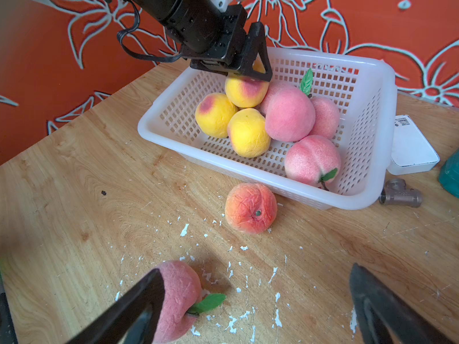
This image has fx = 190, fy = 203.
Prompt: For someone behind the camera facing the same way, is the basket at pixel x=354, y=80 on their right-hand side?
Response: yes

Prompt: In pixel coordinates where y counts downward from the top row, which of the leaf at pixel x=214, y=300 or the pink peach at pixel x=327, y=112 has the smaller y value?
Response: the pink peach

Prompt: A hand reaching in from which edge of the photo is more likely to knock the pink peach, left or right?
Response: right

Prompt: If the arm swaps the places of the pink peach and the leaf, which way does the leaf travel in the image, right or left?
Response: right

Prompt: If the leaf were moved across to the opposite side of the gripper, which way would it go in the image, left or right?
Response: right

